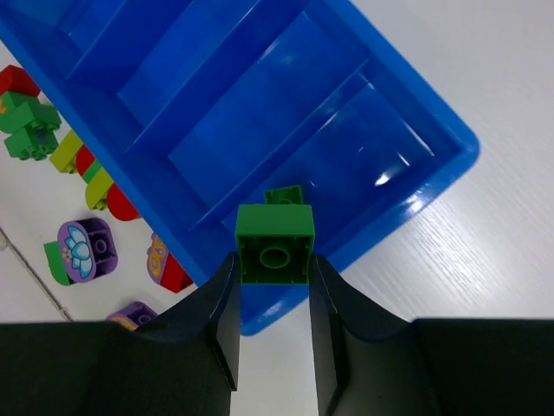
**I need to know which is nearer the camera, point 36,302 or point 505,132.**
point 505,132

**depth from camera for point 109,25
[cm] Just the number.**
26.5

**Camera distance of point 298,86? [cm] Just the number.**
28.7

